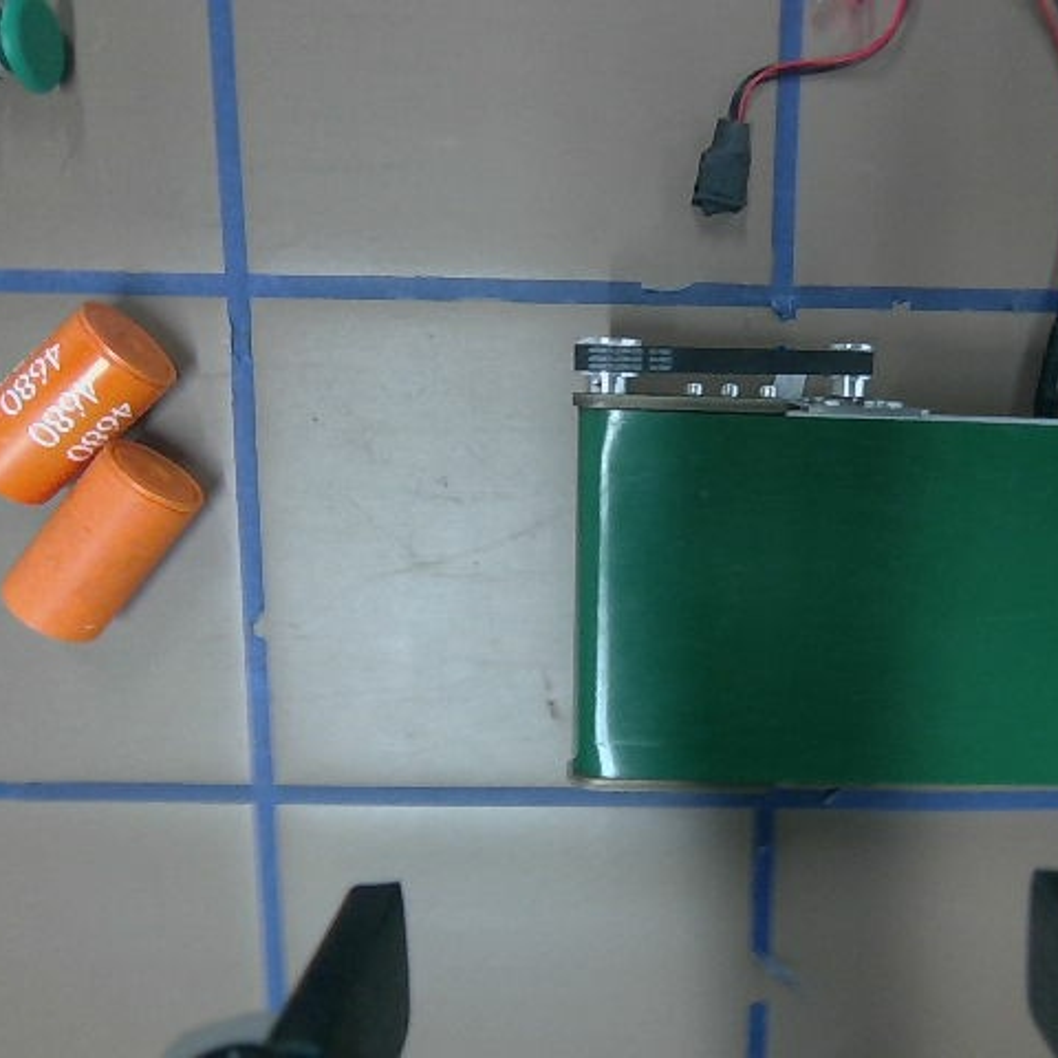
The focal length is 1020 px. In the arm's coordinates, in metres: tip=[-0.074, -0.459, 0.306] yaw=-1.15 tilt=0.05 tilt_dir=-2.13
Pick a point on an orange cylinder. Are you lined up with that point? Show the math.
Orange cylinder: at (87, 384)
Where the gripper would land: (650, 588)
Gap right in the picture ≈ -0.227 m
Gap up in the picture ≈ 0.083 m
Picture right, in the arm's axes = (cos(yaw), sin(yaw)) = (cos(-1.15), sin(-1.15)) = (0.408, -0.913)
Picture up, in the arm's axes = (-sin(yaw), cos(yaw)) = (0.913, 0.408)
Move = gap right × picture right + gap up × picture up = -0.227 × (0.408, -0.913) + 0.083 × (0.913, 0.408) = (-0.017, 0.241) m
New position = tip + move = (-0.074, -0.459) + (-0.017, 0.241) = (-0.091, -0.218) m
Length of the move = √((-0.017)² + 0.241²) = 0.242 m
Lined up (within 0.02 m)? 0.242 ≥ 0.02, so no
